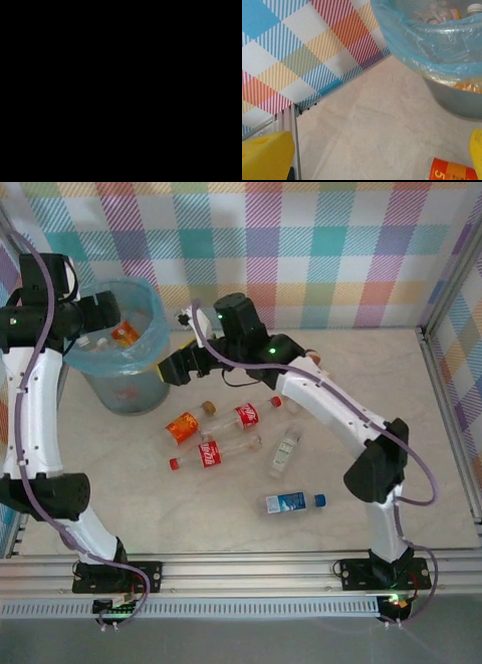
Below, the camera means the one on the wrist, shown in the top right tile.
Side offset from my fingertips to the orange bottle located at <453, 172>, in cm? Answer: Estimate: 11.8cm to the right.
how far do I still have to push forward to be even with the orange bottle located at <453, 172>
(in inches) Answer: Around 5.1in to go.
